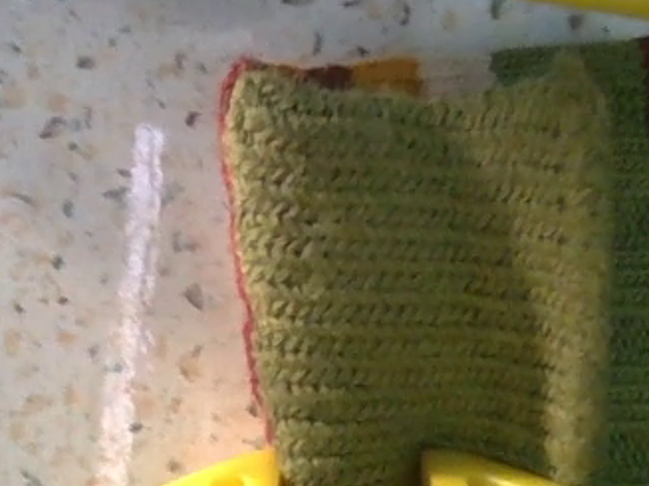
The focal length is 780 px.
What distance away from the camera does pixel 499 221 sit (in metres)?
0.088

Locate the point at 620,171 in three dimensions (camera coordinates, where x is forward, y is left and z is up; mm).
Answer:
(97, -37, 9)

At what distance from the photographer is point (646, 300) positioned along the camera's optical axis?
0.298ft

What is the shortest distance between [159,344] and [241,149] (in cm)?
3.7

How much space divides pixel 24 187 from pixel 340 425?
6.3cm

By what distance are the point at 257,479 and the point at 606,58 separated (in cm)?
6.9

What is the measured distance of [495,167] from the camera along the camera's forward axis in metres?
0.090

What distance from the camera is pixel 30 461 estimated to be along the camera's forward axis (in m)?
0.112

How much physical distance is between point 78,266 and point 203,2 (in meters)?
0.043

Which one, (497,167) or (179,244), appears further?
(179,244)

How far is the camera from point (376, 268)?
85 millimetres

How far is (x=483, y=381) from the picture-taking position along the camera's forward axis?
8.8cm

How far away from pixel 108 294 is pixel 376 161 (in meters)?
0.048

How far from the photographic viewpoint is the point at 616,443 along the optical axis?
0.289 ft

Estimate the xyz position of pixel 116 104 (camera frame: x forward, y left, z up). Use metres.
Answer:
(0.115, 0.031, 0.021)

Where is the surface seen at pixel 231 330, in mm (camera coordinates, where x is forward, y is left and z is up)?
(108, 13, -12)

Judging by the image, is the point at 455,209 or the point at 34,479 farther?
the point at 34,479

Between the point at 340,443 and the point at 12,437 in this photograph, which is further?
the point at 12,437

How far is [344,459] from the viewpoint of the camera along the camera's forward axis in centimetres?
8.3

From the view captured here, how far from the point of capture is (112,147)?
11.4 cm
